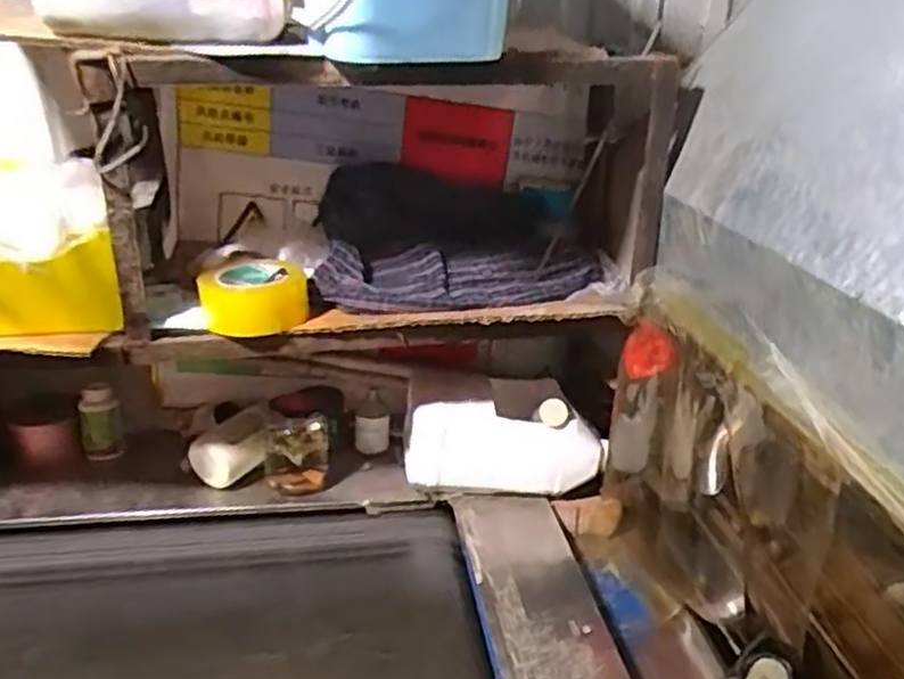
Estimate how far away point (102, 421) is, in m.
1.081
